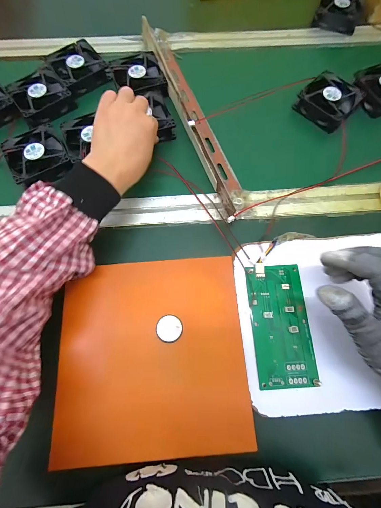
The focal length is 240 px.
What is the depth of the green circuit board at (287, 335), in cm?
27.7
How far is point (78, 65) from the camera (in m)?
0.395
